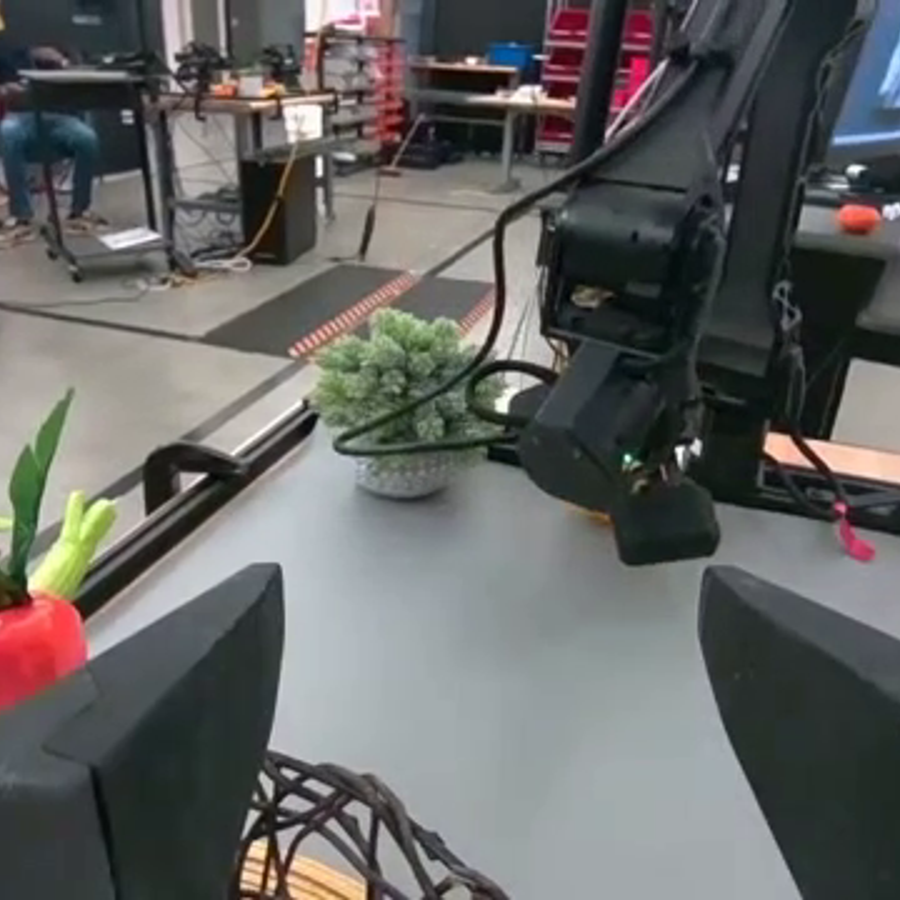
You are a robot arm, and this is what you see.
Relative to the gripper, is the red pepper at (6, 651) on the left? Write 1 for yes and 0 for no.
1

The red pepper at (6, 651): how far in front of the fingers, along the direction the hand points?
About 10.0 centimeters along the axis.

